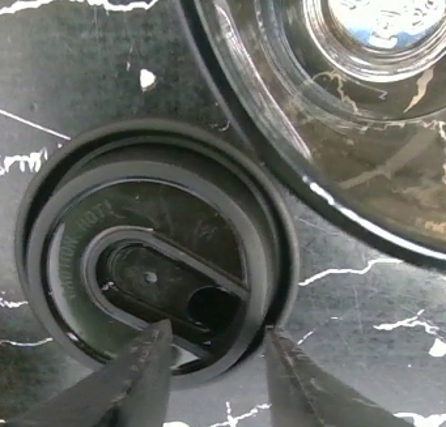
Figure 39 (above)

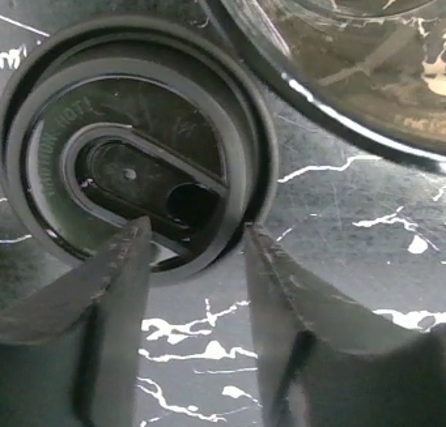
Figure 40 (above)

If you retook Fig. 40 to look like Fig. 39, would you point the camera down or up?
up
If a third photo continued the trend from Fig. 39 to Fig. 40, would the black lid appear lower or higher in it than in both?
higher
